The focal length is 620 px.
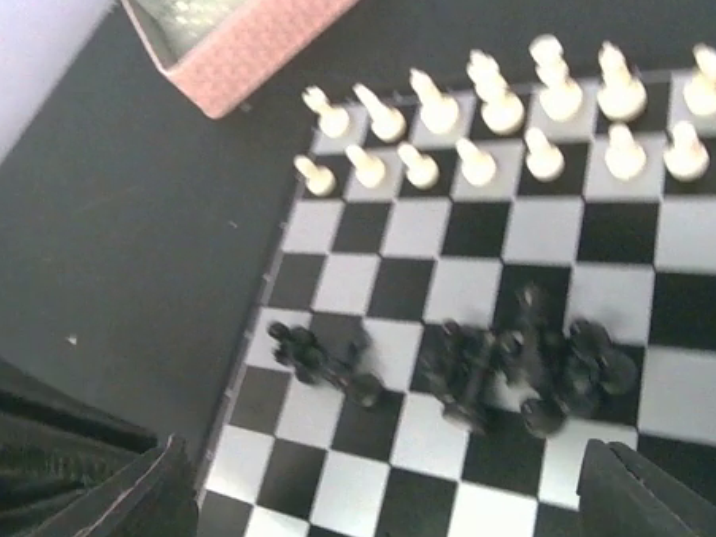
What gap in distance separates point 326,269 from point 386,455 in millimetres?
102

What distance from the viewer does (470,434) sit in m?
0.252

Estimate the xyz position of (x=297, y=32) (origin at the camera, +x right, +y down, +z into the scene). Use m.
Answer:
(-0.042, -0.164, 0.431)

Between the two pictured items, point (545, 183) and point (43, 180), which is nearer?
point (545, 183)

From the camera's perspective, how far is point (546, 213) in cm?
27.6

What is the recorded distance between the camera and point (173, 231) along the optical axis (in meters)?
0.421

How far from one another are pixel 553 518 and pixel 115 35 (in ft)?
1.865

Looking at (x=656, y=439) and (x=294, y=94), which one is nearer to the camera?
(x=656, y=439)

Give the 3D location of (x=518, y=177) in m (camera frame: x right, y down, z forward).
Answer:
(0.075, -0.043, 0.291)

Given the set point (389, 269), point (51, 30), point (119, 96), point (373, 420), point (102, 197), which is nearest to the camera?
point (373, 420)

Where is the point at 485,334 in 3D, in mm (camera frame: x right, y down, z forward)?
(52, 27, 255)

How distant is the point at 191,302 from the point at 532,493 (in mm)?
235

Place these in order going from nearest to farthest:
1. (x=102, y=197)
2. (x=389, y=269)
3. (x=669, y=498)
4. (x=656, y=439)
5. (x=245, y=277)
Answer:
(x=669, y=498) < (x=656, y=439) < (x=389, y=269) < (x=245, y=277) < (x=102, y=197)

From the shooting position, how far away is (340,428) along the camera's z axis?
0.281m

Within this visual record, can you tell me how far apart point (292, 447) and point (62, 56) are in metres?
0.537

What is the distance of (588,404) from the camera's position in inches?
8.95

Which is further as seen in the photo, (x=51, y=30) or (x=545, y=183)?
(x=51, y=30)

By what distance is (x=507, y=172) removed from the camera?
295 millimetres

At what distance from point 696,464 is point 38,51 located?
27.35 inches

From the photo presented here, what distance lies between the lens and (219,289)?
0.377 metres

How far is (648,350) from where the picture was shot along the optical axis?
0.233 metres

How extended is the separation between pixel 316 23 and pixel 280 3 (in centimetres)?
3.2

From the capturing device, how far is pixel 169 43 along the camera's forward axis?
52.7cm
